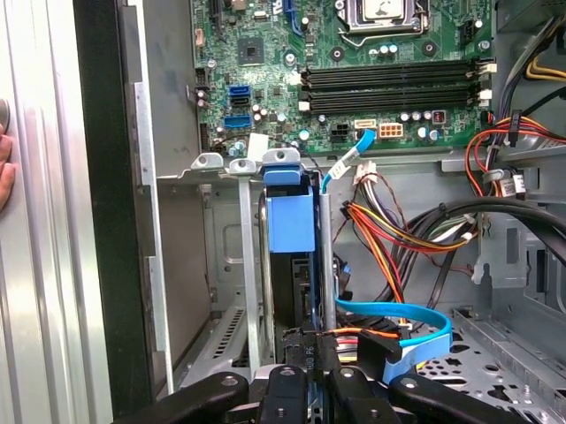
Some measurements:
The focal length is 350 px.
From the camera, how far is point column 418, row 209 (metres)?
0.312
How far into the scene is point column 126, row 338, counting from the camera (metres)?
0.156
Judging by depth only, is point column 12, row 51 nearer to the viewer than point column 116, row 375? (yes/no)
No.
Depth to point column 431, row 222, please. Measure in metres.
0.261
In this picture, how far from the camera is point column 382, row 56 (metres)?
0.292
From this vantage point, how far off is point column 451, row 33 (metres)?
0.288
Between point column 116, row 375 and point column 126, row 338, how far is it (metres)?
0.019
